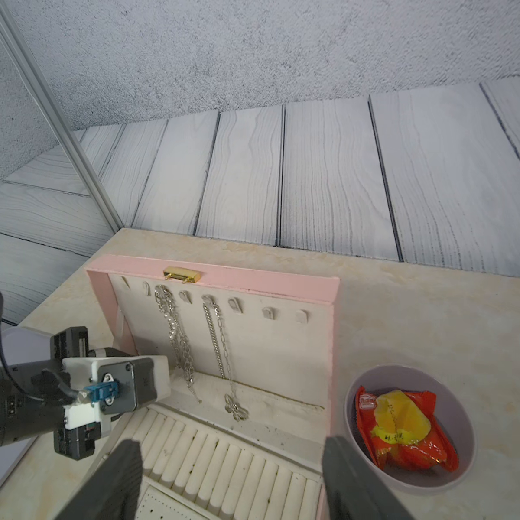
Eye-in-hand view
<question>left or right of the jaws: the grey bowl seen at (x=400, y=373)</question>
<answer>right</answer>
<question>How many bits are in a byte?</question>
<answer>Eight</answer>
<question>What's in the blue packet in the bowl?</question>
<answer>The packet is red and yellow, not blue; its contents aren't visible.</answer>
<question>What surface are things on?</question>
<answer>They are on a beige, marble-look surface.</answer>
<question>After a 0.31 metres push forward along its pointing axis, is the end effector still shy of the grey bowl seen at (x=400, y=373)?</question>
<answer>no</answer>
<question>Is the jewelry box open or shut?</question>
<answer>Open</answer>
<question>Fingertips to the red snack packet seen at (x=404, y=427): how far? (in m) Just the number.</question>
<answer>0.281</answer>
